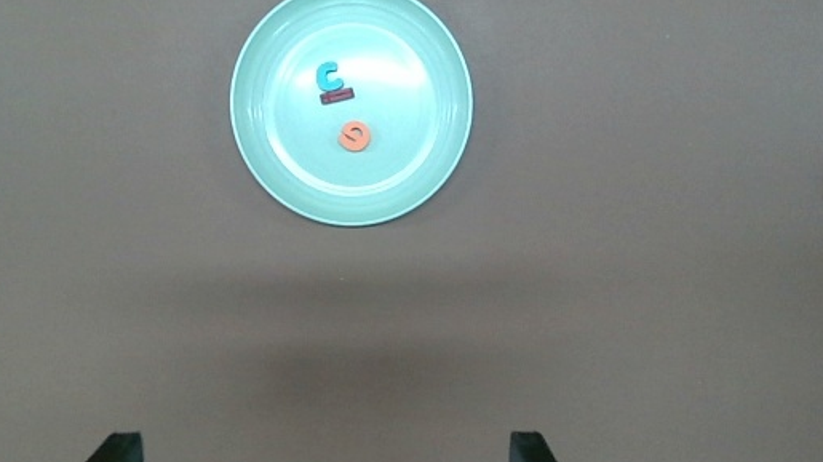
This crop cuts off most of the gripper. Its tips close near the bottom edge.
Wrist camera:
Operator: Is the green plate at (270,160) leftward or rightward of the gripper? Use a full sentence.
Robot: With the gripper as reference, the green plate at (270,160) sits to the left.
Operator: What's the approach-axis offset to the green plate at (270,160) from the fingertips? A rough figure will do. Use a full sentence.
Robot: The remaining forward travel before the fingers are even with the green plate at (270,160) is 36 cm.
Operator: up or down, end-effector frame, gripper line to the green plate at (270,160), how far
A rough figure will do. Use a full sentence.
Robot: Measured in the wrist cam image, the green plate at (270,160)'s vertical distance from the end effector's aim line is 7 cm up.
